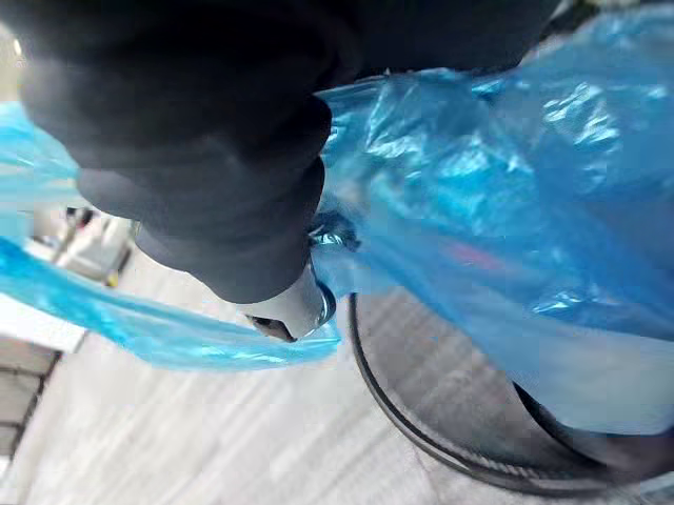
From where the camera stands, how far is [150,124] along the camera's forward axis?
0.309 ft

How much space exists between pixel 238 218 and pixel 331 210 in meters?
0.040

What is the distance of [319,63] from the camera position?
0.125 metres

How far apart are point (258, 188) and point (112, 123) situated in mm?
54

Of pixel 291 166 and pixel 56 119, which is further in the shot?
pixel 291 166

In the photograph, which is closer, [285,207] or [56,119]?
[56,119]

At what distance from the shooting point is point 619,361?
171 mm

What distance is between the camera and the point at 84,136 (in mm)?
72

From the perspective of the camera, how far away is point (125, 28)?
0.073 m

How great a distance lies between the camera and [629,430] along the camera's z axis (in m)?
0.204

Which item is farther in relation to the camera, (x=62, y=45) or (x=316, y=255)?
(x=316, y=255)

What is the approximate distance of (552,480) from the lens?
0.855 ft

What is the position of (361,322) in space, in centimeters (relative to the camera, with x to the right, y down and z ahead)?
(5.6, 10.0, 54.7)

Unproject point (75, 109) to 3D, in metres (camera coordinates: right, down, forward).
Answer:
(-0.053, -0.032, 0.066)

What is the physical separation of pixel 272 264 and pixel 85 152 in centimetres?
10.4

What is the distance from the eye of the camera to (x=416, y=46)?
0.184m

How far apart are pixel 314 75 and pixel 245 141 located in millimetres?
40
